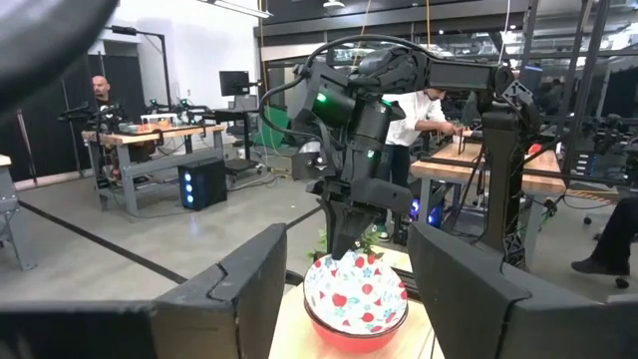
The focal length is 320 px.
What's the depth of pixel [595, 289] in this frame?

212 cm

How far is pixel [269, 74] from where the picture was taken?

514 cm

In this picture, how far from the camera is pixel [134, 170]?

312 cm

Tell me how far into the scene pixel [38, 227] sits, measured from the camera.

300 cm

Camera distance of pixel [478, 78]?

44 cm

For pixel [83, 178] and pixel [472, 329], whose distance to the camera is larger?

pixel [83, 178]

